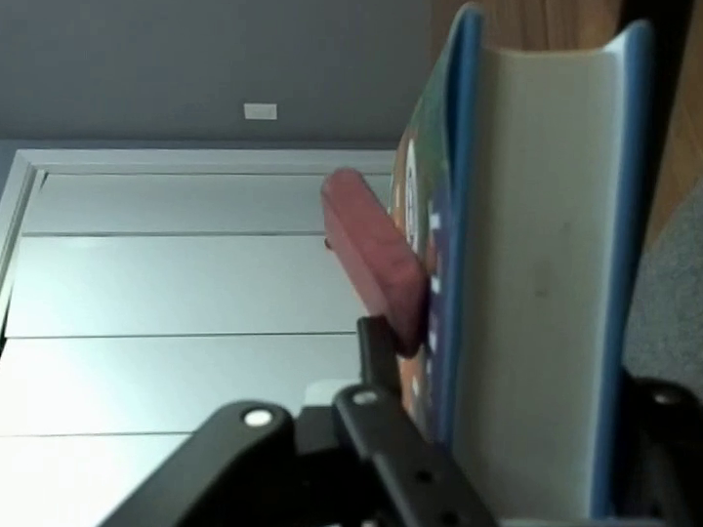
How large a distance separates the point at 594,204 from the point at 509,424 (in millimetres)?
45

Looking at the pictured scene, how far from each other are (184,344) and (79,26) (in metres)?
1.11

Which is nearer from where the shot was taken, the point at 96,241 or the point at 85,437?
the point at 85,437

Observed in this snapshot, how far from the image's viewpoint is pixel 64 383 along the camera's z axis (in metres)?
2.30

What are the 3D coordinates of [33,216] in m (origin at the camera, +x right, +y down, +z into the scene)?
(-1.199, -0.178, 2.697)

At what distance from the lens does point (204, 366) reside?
240.2cm

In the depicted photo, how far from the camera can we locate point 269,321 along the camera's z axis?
253.1cm

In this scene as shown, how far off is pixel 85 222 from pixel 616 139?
278.8 centimetres

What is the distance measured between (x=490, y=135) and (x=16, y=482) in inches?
90.80

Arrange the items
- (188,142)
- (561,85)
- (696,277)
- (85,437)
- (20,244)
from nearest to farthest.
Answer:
(561,85) < (696,277) < (85,437) < (20,244) < (188,142)

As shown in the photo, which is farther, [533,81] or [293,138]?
[293,138]

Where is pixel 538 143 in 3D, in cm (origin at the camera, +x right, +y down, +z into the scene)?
(3.5, -2.2, 13.4)

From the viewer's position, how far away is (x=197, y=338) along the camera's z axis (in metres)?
2.46

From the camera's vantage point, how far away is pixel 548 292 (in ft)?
0.44

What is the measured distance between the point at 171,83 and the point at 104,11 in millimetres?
395

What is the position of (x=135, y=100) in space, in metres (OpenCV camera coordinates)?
(-0.819, -0.619, 2.720)

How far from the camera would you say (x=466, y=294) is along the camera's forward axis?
13.7cm

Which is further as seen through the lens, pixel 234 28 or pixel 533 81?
pixel 234 28

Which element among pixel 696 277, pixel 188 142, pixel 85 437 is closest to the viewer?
pixel 696 277

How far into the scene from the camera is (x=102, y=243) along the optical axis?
2.66m

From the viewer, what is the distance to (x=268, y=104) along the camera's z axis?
2.81m

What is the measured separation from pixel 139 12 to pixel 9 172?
0.90 meters

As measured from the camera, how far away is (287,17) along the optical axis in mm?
2404
